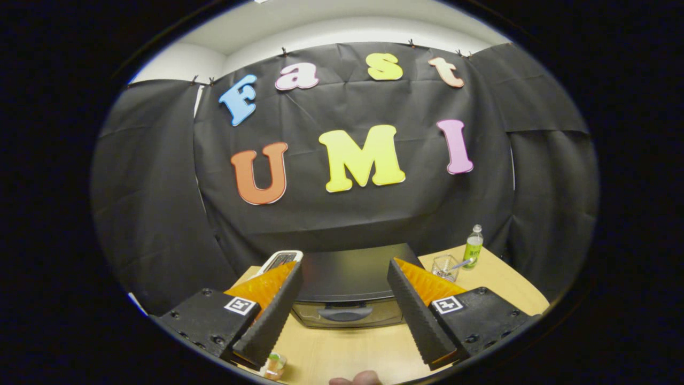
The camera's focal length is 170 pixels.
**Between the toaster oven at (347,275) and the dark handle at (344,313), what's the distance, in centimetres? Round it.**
12 centimetres

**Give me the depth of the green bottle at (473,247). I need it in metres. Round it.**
0.43 metres

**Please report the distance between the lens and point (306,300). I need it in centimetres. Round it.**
28 centimetres

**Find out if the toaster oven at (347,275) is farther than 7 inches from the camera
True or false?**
True

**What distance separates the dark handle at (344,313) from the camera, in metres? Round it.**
0.25 metres

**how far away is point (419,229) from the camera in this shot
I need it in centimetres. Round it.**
73 centimetres

